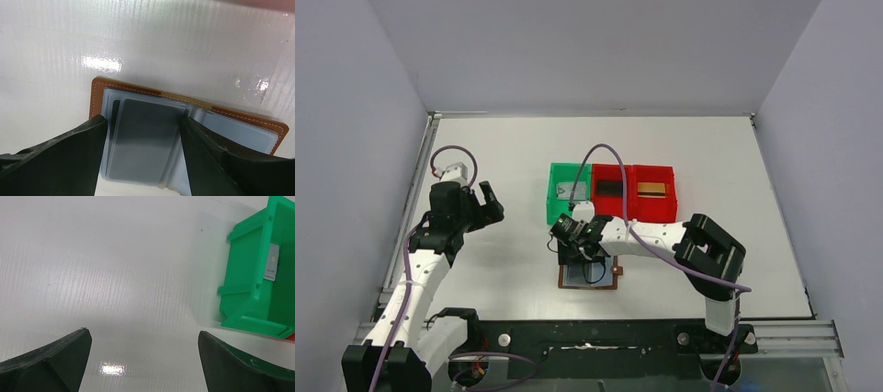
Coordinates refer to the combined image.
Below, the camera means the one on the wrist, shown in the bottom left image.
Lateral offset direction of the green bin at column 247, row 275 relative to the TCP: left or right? I'm going with right.
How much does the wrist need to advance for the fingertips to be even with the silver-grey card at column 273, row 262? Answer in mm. 196 mm along the approach axis.
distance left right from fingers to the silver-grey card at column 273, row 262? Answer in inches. 8.5 in to the right.
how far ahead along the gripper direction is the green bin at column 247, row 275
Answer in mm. Still 120 mm.
